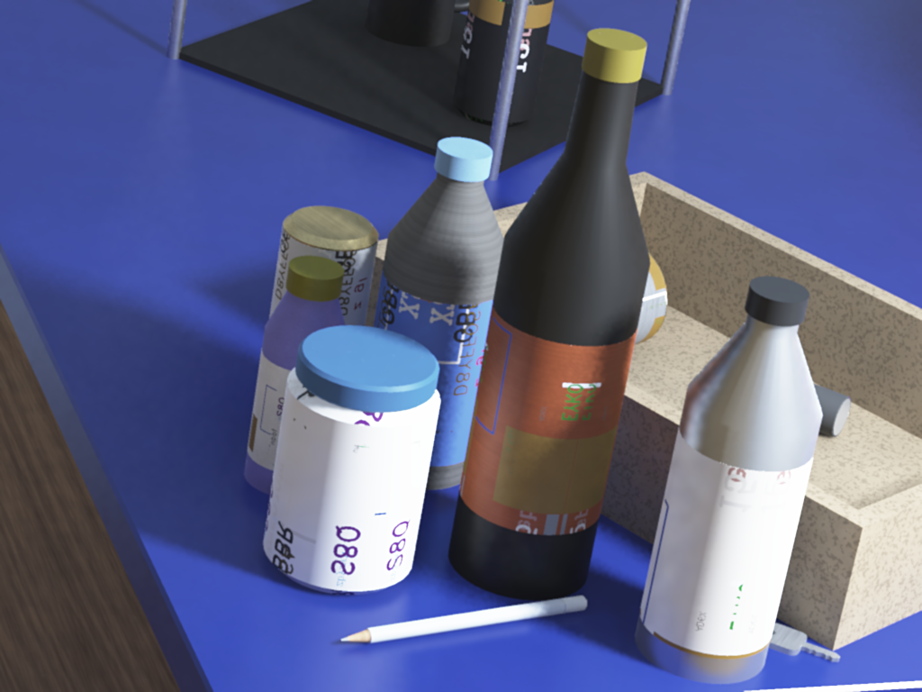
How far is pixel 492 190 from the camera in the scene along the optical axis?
2091 mm

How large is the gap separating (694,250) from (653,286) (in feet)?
0.29

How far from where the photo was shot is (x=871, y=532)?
5.147ft

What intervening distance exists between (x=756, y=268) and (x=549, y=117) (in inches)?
14.43

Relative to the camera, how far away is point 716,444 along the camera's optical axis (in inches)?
58.65

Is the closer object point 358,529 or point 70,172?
point 358,529

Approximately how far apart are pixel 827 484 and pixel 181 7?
2.273ft

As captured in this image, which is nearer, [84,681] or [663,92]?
[663,92]

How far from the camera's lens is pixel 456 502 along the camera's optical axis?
167.5 centimetres

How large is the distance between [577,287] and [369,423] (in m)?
0.12

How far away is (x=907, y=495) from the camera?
1.60 metres

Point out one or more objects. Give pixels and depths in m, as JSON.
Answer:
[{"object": "bottle", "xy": [557, 351], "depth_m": 1.527}]

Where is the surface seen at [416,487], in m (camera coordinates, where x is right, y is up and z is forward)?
(-0.023, -0.072, 1.552)

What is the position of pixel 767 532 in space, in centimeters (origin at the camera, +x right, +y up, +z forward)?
(15.3, -9.3, 150.8)

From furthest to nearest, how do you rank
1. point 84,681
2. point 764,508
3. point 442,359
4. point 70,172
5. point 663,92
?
point 84,681 > point 663,92 > point 70,172 > point 442,359 > point 764,508

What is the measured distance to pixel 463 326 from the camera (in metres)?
1.64

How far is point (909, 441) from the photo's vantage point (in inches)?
71.95

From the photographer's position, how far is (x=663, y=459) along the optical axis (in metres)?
1.65
